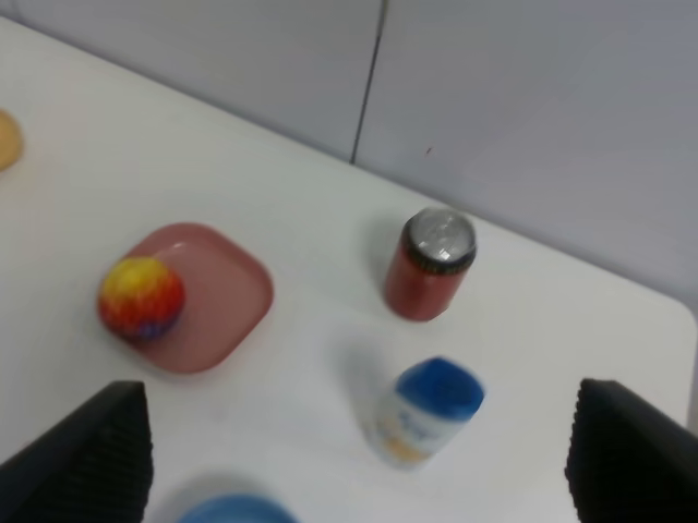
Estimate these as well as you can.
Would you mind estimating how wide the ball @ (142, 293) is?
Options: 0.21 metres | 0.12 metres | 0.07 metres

0.07 metres

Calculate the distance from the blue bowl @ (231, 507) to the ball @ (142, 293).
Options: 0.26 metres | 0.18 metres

0.18 metres

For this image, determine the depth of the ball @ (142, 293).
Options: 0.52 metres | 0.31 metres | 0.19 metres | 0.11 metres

0.52 metres

